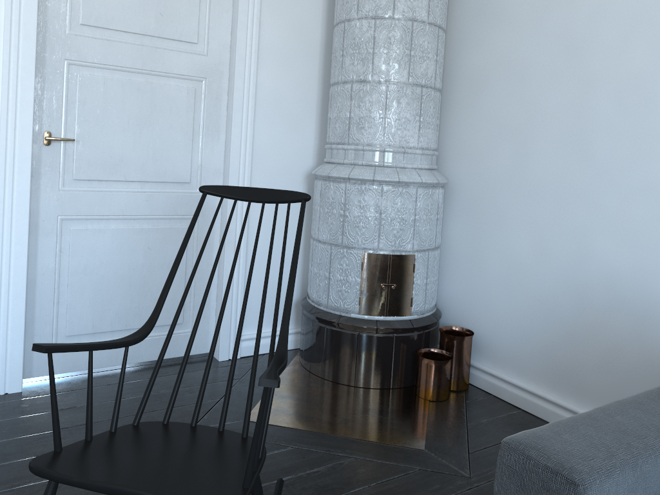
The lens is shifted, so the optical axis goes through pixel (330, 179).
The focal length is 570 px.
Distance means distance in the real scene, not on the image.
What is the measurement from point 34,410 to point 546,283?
7.46 feet

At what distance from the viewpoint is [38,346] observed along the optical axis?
1.33m

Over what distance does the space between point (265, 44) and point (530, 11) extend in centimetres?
135

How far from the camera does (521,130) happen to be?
8.97 ft

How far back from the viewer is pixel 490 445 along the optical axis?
2294mm

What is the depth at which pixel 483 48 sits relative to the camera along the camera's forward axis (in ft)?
9.68

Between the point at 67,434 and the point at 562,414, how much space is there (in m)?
2.04

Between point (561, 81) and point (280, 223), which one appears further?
point (280, 223)

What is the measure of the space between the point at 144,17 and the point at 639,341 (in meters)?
2.61

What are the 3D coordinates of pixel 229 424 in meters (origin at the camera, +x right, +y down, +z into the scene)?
(-0.41, 1.01, 2.33)

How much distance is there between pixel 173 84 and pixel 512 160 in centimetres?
173

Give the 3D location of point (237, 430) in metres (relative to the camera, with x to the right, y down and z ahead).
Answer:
(-0.37, 1.01, 2.29)

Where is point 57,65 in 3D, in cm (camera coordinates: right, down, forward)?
(-123, -52, 257)

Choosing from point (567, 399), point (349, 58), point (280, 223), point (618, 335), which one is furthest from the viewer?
point (280, 223)

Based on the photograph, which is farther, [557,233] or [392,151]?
[392,151]

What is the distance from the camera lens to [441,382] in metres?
2.68

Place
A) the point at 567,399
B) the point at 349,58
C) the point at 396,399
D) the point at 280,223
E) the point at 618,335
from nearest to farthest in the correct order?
1. the point at 618,335
2. the point at 567,399
3. the point at 396,399
4. the point at 349,58
5. the point at 280,223

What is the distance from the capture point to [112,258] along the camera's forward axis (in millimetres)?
2760

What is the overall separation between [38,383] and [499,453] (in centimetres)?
216

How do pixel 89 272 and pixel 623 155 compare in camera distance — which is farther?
pixel 89 272

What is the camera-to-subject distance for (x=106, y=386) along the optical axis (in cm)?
262

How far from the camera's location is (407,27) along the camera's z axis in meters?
2.79

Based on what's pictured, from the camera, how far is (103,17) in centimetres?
266
